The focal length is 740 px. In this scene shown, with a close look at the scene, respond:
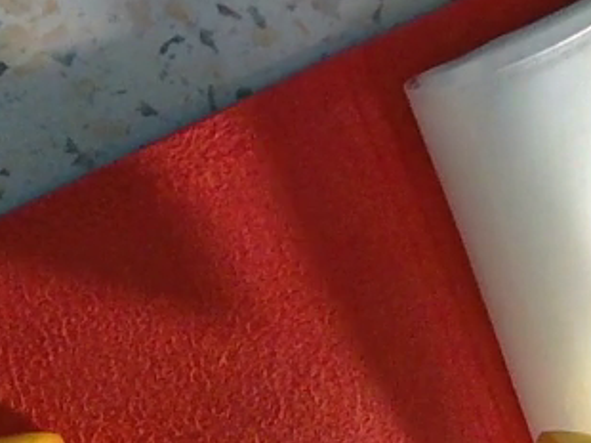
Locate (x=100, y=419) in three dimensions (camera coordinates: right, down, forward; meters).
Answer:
(-0.024, 0.024, 0.092)

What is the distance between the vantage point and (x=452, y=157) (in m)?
0.09

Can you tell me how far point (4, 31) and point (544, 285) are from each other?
0.241ft

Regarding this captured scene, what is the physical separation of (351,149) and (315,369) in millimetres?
29

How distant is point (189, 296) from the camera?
0.09 m

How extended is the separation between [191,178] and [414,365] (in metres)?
0.04

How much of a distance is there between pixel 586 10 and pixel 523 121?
0.01 metres

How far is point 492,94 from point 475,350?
0.04 m

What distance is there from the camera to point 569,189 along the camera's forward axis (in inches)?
3.78

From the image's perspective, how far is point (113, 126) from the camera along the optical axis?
0.278 feet

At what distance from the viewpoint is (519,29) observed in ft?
0.30

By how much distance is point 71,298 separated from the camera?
8.7cm

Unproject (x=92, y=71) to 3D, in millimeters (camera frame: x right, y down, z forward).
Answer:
(-23, -17, 82)

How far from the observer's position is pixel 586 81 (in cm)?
9.1

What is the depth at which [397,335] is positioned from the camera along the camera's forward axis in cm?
9.9

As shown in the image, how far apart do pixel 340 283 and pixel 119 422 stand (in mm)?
33

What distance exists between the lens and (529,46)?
89 mm

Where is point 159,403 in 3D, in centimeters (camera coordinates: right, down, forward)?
(-1.7, 2.3, 9.4)
